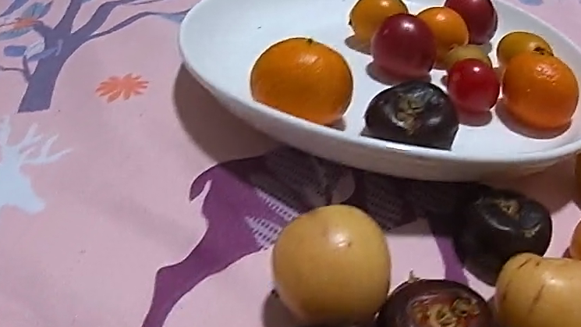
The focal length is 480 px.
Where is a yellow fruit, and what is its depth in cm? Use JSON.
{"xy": [330, 259], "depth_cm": 14.2}
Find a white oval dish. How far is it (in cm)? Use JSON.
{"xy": [230, 26], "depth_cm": 29.4}
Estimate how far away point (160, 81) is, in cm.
28.1
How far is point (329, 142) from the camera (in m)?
0.181
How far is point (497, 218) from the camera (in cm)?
16.9
